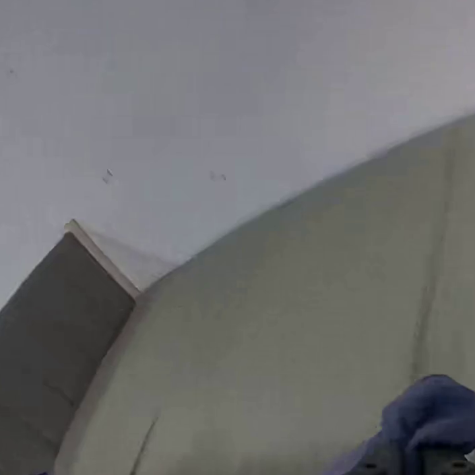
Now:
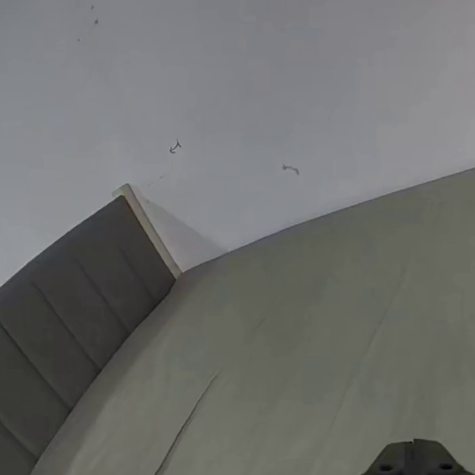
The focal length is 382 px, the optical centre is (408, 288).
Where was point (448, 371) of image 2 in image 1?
[343, 389]
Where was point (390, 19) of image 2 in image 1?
[289, 7]
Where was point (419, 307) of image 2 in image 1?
[326, 317]
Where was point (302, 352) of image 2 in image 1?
[229, 373]
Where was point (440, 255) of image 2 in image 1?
[352, 253]
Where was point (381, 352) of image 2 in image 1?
[290, 370]
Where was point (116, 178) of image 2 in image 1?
[62, 218]
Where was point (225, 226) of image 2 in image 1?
[172, 240]
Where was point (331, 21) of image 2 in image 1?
[230, 20]
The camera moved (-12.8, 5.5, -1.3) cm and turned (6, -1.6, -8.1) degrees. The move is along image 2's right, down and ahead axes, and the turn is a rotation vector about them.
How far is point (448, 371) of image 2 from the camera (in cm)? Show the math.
Same point in image 1: (343, 389)
Lens distortion: small
Without the rotation = (343, 389) rotated by (-6, 1.6, 8.1) degrees = (335, 423)
Shift in x = 335 - 448 = -113 px
Pixels from centre = 335 - 408 = -73 px
Depth = (focal length · move right - pixels from centre · move ahead) / shift = (382 · (-12.8) - (-73) · (-1.3)) / (-113) = (-4889.6 - 94.9) / (-113) = -4984.5 / (-113) = 44.1 cm
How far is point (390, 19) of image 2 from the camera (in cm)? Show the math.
Same point in image 1: (289, 7)
Lens distortion: too large to triangulate
Estimated depth ≈ 82.1 cm
